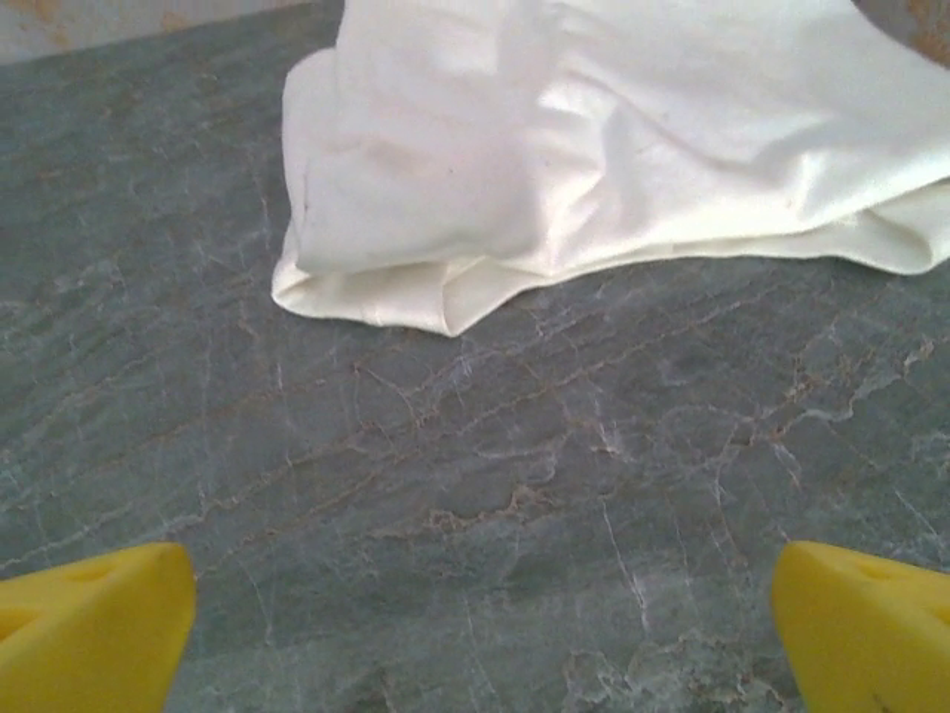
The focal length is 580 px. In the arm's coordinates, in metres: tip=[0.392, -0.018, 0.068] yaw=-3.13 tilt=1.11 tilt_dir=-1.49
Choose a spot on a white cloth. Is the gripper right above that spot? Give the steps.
White cloth: pixel (486, 149)
Going straight down, the gripper lands at: (513, 638)
Gap right in the picture ≈ -0.002 m
Gap up in the picture ≈ 0.156 m
Picture right, in the arm's axes = (cos(yaw), sin(yaw)) = (cos(-3.13), sin(-3.13)) = (-1.000, -0.012)
Picture up, in the arm's axes = (-sin(yaw), cos(yaw)) = (0.012, -1.000)
Move = gap right · picture right + gap up · picture up = -0.002 · (-1.000, -0.012) + 0.156 · (0.012, -1.000) = (0.004, -0.156) m
New position = tip + move = (0.392, -0.018) + (0.004, -0.156) = (0.396, -0.174) m
Length of the move = √(0.004² + (-0.156)²) = 0.156 m
Lined up (within 0.02 m)? 0.156 ≥ 0.02, so no
